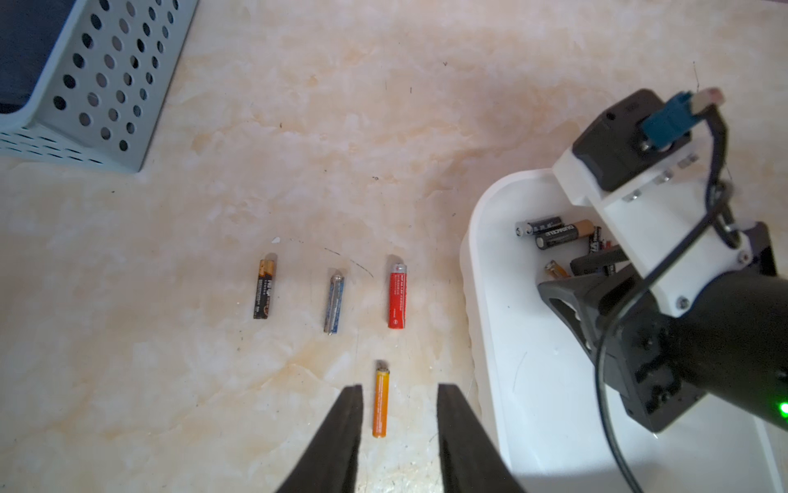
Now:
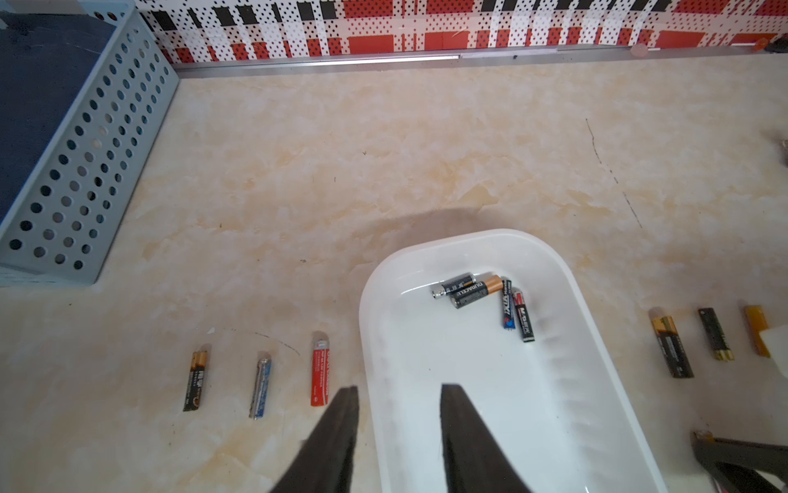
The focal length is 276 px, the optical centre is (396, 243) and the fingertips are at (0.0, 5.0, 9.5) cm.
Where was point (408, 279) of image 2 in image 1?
[502, 212]
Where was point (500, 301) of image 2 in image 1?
[588, 248]
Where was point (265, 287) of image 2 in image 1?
[334, 202]
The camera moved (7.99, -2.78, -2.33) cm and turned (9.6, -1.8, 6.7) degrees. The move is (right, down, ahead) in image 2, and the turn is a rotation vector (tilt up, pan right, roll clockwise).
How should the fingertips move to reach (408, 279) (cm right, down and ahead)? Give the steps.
Match in image 1: (502, 212)
Lens distortion: small
With the camera's turn undone = (502, 212) rotated by (-9.6, 1.8, -6.7) degrees = (509, 245)
Shift in x = 509 - 408 = 101 px
Pixels from centre = 509 - 396 = 113 px
Depth = (focal length * move right - pixels from centre * move ahead) / shift = (276 * 7.99 - 113 * (-2.33)) / 101 = (2205.24 - (-263.29)) / 101 = 2468.53 / 101 = 24.4 cm
Right of the camera: about 1.1 cm
Down from the camera: about 3.0 cm
From the fingertips = (right, down, depth) - fingertips = (1.1, 3.0, 24.4) - (0.0, 5.0, 9.5) = (1.1, -2.0, 14.9) cm
Is that point where the fingertips would close? no
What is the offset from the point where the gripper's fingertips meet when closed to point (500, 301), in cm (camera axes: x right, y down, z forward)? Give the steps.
Match in image 1: (588, 248)
Lens distortion: small
With the camera's turn undone = (588, 248) rotated by (-9.6, 1.8, -6.7) degrees = (605, 271)
Shift in x = 605 - 500 = 105 px
Pixels from centre = 605 - 396 = 209 px
Depth = (focal length * move right - pixels from centre * move ahead) / shift = (276 * 7.99 - 209 * (-2.33)) / 105 = (2205.24 - (-486.97)) / 105 = 2692.21 / 105 = 25.6 cm
Right of the camera: about 9.7 cm
Down from the camera: about 5.1 cm
From the fingertips = (right, down, depth) - fingertips = (9.7, 5.1, 25.6) - (0.0, 5.0, 9.5) = (9.7, 0.1, 16.1) cm
Is that point where the fingertips would close? no
